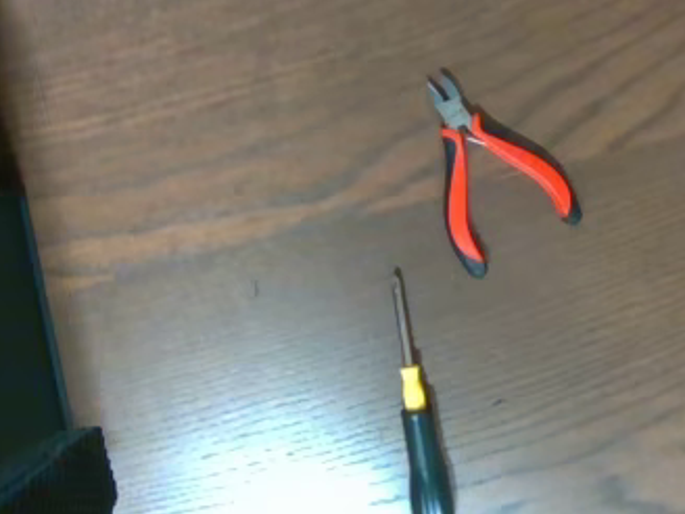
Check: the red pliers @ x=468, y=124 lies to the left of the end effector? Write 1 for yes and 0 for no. 0
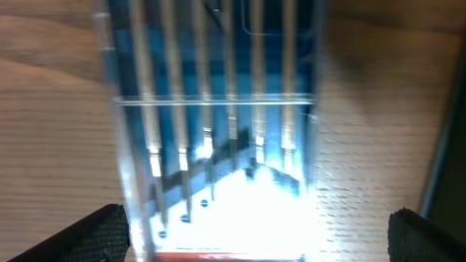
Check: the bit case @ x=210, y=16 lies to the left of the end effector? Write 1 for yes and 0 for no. 1
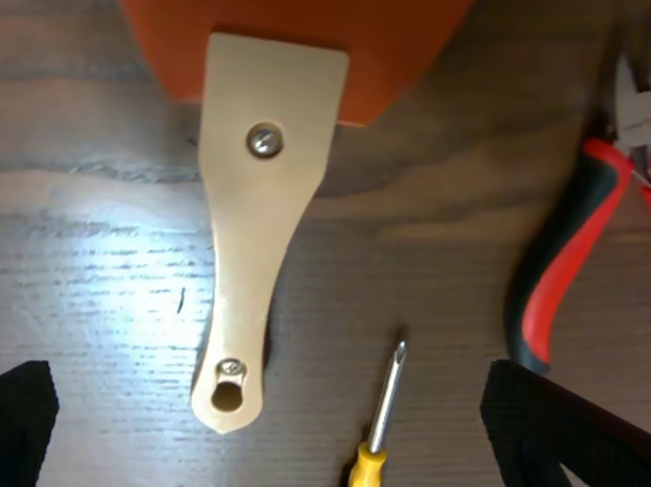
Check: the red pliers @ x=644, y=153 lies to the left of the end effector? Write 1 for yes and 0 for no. 0
